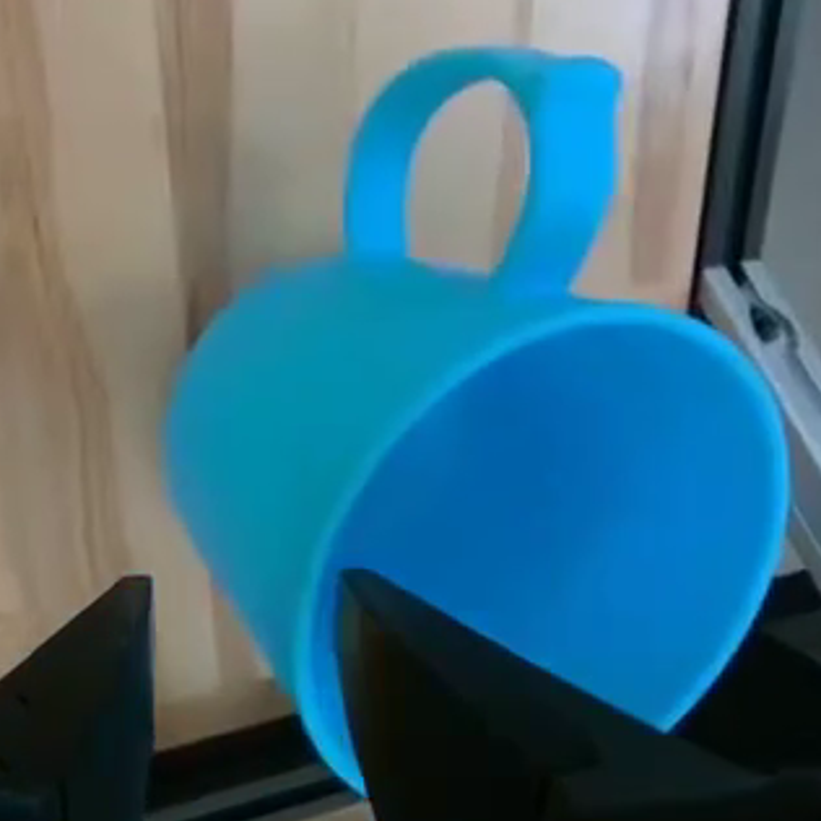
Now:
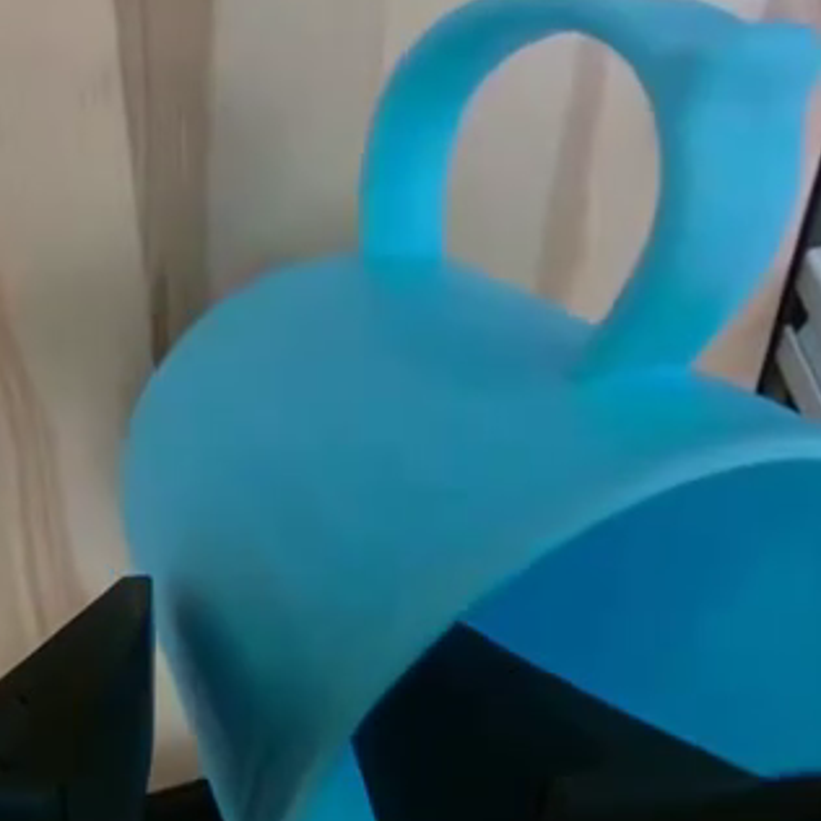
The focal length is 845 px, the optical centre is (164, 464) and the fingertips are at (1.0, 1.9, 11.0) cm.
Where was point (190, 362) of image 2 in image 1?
[213, 341]
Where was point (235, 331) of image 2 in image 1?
[248, 314]
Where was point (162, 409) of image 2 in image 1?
[193, 382]
